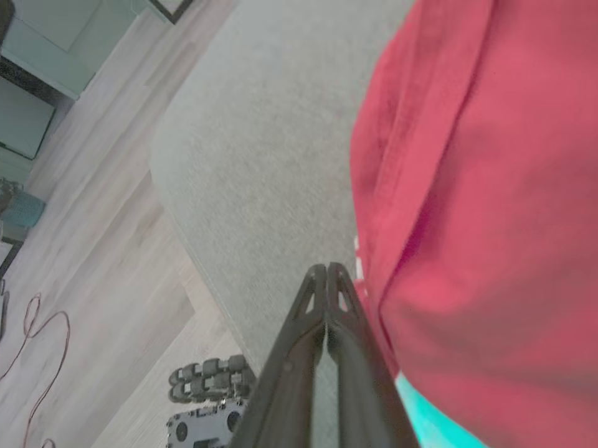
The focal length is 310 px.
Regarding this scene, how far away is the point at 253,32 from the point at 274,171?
0.19 m

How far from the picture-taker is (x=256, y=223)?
7.96 inches

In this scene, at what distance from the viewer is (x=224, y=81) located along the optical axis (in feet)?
1.02

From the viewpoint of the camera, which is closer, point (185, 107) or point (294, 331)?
point (294, 331)

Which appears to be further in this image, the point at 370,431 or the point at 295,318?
the point at 295,318

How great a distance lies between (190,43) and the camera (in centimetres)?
155.7

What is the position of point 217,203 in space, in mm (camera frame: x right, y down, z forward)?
(-64, -16, 247)

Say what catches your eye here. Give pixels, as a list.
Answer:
- jersey (546, 218)

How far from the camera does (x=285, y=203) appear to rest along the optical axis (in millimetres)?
186

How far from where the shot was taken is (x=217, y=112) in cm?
29.5

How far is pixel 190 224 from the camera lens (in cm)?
27.3

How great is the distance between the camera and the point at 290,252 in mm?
172

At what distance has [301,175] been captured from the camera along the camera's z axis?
182 mm

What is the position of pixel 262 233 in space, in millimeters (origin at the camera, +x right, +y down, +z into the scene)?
(-23, 6, 194)

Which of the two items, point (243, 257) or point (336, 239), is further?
point (243, 257)

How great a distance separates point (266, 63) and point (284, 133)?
0.296ft

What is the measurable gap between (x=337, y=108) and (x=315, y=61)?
55 millimetres

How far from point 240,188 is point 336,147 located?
8.7cm
